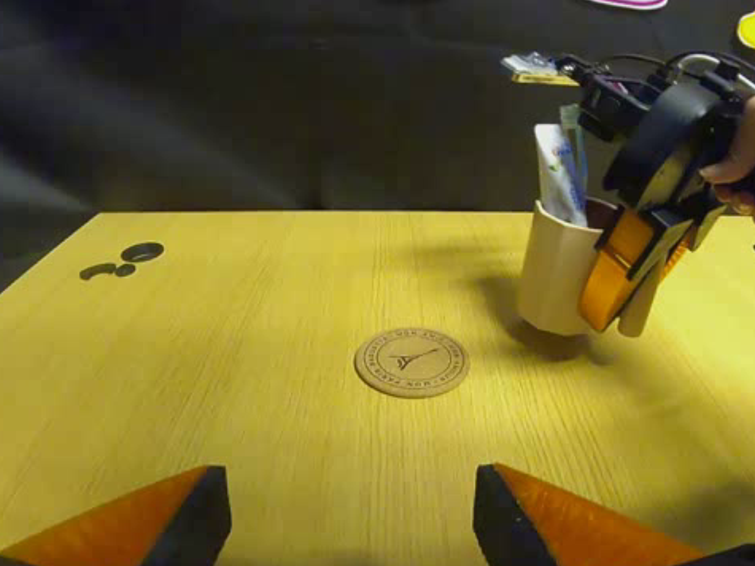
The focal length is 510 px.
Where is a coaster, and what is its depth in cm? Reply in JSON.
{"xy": [409, 361], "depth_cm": 37.2}
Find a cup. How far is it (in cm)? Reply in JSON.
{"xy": [557, 269], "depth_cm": 35.6}
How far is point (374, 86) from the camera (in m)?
0.564
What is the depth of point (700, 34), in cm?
50.7
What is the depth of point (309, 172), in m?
0.634
